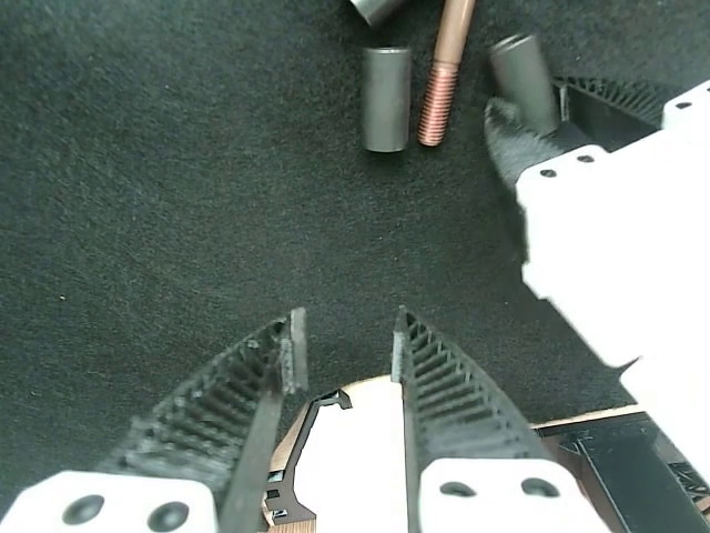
### Estimate the real-world distance between the spot at pixel (378, 118) and the sleeve @ (386, 99).
0.7 cm

### How far away from the viewer does the sleeve @ (386, 99) sit?
17.1 cm

### Please tell me the depth of the bolt @ (443, 78) as seen from the camera.
17.3 cm

### Quick one: depth of the spot at pixel (378, 118)?
17.5 cm

### So how far away from us is the spot at pixel (79, 24) in this picture?
17.2 cm

